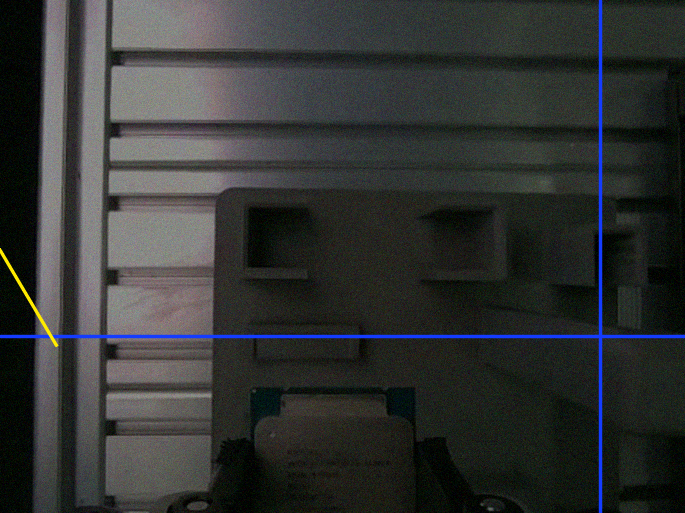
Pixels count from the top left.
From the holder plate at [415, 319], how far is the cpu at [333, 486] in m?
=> The distance is about 0.161 meters.
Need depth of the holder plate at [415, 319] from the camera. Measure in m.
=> The holder plate at [415, 319] sits about 0.305 meters away.
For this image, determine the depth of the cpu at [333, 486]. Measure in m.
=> Estimated at 0.151 meters.
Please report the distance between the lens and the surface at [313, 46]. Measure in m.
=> Estimated at 0.308 meters.
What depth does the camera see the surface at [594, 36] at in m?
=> 0.326 meters, roughly.
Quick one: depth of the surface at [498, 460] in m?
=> Roughly 0.310 meters from the viewpoint.
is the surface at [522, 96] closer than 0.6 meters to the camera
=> Yep.
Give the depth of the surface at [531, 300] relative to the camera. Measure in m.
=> Looks like 0.313 meters.
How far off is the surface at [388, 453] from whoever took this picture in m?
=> That's 0.153 meters.
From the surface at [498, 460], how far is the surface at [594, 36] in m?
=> Best guess: 0.241 meters.
